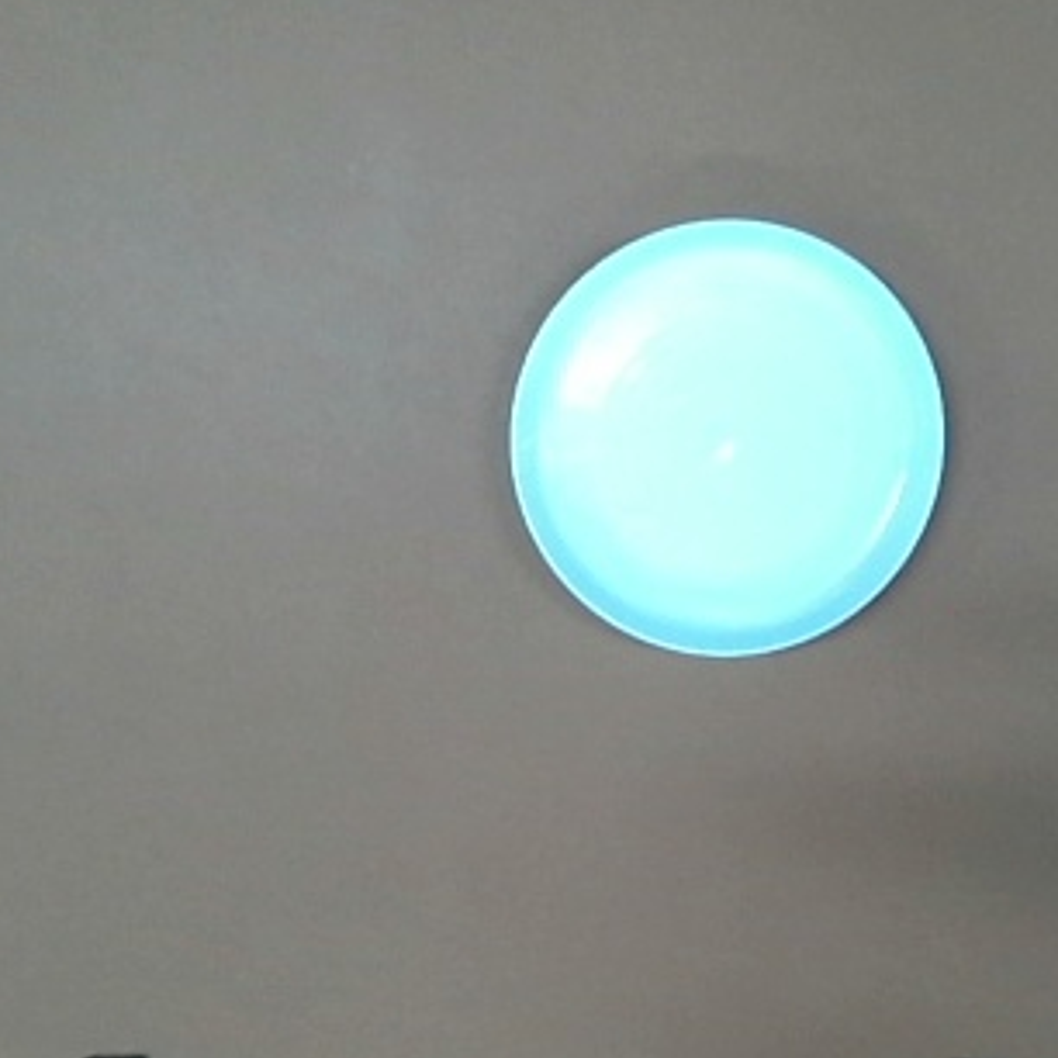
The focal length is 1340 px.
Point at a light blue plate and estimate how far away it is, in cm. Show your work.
Pixel: (727, 440)
Edges: (509, 437), (945, 437)
Apparent size = 945 - 509 = 436 px
Physical size: about 18.7 cm
Depth = focal length * physical size / apparent size = 1340 * 18.7 / 436 = 57.5 cm
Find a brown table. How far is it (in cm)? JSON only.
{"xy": [39, 478], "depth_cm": 61.8}
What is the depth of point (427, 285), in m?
0.59
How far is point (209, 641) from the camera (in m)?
0.62
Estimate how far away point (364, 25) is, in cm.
58.0
